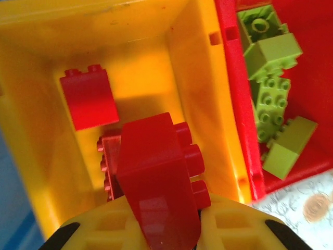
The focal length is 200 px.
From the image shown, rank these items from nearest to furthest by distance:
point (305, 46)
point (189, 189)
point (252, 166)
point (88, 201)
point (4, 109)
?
point (189, 189), point (4, 109), point (252, 166), point (88, 201), point (305, 46)

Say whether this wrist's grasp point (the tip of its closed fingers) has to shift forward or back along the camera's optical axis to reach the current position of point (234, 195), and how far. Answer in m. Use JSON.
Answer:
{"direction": "forward", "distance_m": 0.040}

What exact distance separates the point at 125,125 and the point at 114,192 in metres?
0.094

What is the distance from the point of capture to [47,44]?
0.122 m

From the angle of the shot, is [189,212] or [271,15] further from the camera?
[271,15]

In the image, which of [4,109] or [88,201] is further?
[88,201]

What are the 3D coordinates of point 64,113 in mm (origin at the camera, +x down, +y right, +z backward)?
(-9, -82, -159)

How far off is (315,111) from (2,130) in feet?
0.810

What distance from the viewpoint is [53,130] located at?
0.130 metres

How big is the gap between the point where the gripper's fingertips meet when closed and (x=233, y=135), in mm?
55

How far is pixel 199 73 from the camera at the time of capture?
0.134 m

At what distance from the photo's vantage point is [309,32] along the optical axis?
178mm

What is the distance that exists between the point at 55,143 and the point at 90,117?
0.094ft

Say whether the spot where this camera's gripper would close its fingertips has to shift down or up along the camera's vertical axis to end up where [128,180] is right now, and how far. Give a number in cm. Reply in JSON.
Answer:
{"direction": "up", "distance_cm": 1.9}

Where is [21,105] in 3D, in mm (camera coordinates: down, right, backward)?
(-10, -73, -99)

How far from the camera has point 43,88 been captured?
13.1cm

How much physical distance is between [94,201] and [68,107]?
0.276 feet

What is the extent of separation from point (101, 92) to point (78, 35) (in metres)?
0.039

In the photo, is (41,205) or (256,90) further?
(256,90)

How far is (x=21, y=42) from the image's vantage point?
0.105 m

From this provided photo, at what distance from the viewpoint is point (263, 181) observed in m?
0.132

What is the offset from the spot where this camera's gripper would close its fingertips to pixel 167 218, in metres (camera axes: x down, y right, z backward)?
(-0.004, -0.002, 0.029)

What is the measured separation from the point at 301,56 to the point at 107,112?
0.188 m

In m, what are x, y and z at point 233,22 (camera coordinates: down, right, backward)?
(-0.056, 0.036, -0.110)

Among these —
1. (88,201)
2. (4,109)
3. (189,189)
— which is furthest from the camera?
(88,201)

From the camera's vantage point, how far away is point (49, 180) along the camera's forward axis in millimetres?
107

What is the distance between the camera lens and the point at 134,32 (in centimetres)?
14.7
